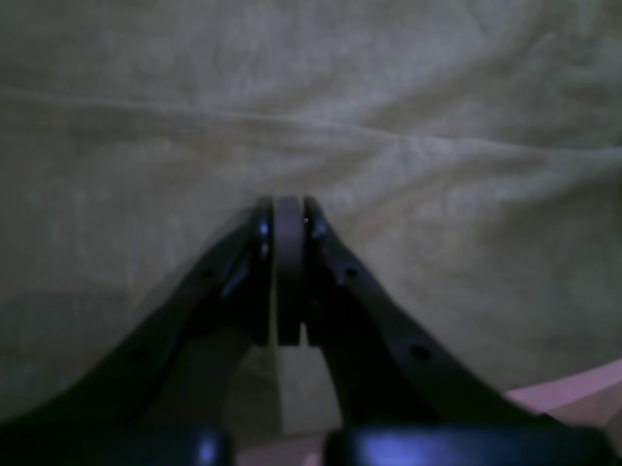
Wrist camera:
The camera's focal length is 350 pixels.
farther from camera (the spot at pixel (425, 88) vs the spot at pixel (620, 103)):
spot at pixel (620, 103)
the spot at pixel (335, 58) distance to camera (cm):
13.0
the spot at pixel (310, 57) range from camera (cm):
12.7
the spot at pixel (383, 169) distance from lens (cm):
13.7
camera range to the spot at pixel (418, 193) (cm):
14.3
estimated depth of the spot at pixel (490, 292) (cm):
15.6
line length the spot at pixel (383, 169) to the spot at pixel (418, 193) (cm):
1.8
